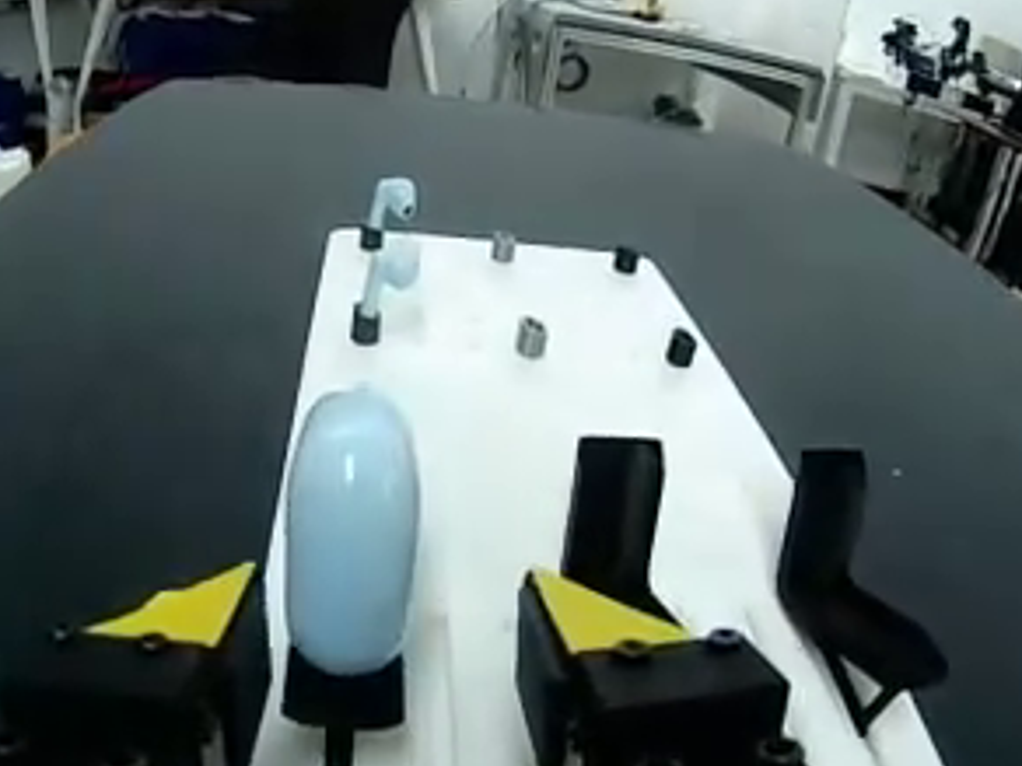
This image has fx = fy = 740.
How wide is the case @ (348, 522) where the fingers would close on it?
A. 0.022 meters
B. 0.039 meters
A. 0.022 meters

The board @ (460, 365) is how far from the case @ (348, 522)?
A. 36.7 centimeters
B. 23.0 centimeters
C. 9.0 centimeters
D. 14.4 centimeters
D. 14.4 centimeters

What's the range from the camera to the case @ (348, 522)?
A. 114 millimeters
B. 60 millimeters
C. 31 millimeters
A. 114 millimeters

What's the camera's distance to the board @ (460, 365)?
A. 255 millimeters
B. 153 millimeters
A. 255 millimeters

